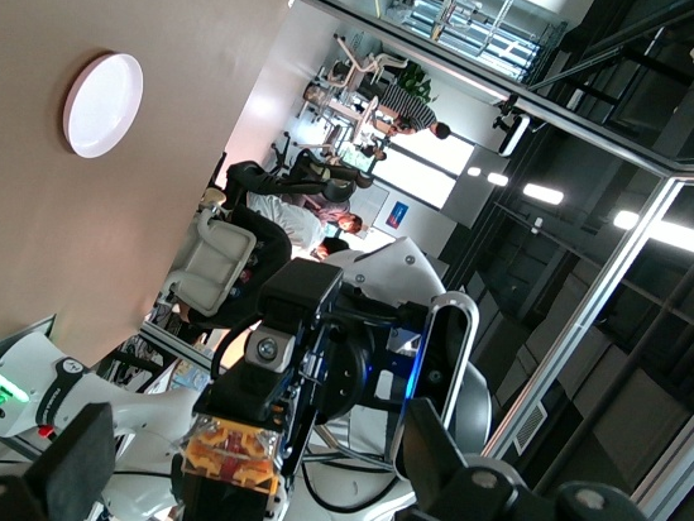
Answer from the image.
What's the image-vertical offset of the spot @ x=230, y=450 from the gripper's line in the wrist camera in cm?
1.5 centimetres down

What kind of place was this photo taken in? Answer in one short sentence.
It was taken in an indoor workspace with people in the background.

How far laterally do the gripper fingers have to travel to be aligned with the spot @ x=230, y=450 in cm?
1.1 centimetres to the left

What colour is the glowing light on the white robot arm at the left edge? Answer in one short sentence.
The light is green.

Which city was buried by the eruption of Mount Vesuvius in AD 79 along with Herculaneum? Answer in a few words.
Pompeii

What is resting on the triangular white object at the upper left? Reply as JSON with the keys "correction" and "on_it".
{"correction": "The white object at the upper left is round, not triangular.", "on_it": "nothing visible"}

